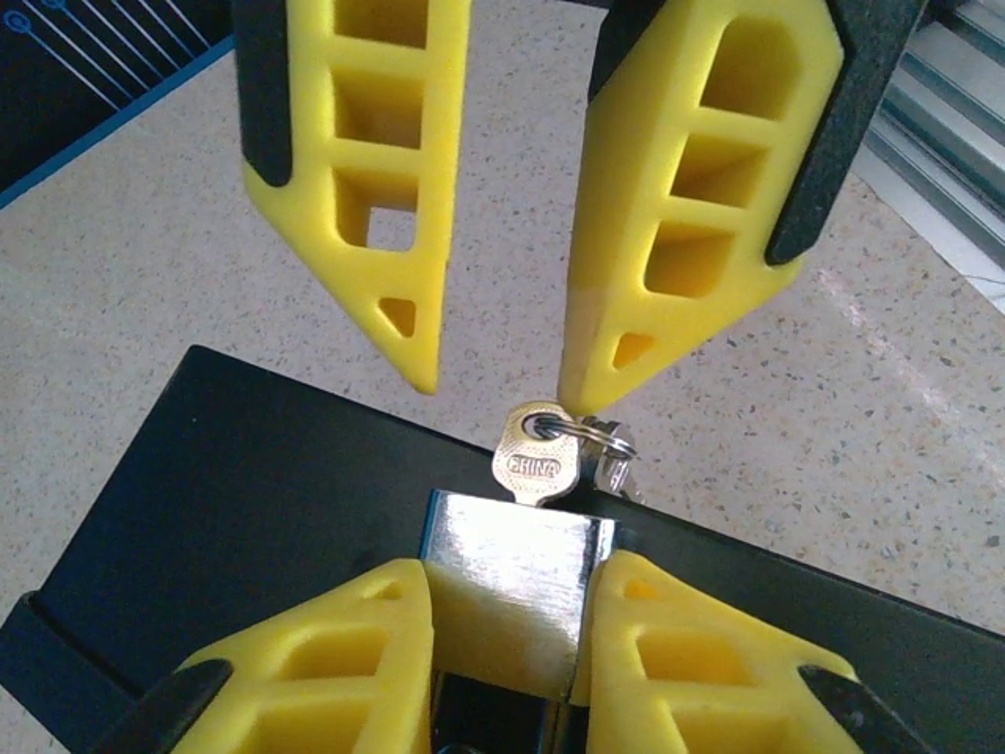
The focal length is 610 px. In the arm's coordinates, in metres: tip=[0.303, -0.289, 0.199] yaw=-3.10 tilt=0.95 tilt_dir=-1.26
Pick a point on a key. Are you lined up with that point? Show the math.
Key: at (534, 467)
Where the gripper would land if lowered straight down: (510, 600)
Error right in the picture ≈ 0.005 m
Error up in the picture ≈ 0.020 m
Picture right, in the arm's axes = (cos(yaw), sin(yaw)) = (cos(-3.10), sin(-3.10)) = (-0.999, -0.042)
Picture up, in the arm's axes = (-sin(yaw), cos(yaw)) = (0.042, -0.999)
Move = error right * picture right + error up * picture up = 0.005 * (-0.999, -0.042) + 0.020 * (0.042, -0.999) = (-0.004, -0.020) m
Target = tip + move = (0.303, -0.289) + (-0.004, -0.020) = (0.299, -0.309) m
Length of the move = sqrt((-0.004)^2 + (-0.020)^2) = 0.02040 m
Lined up (within 0.02 m)? 0.02040 >= 0.02, so no
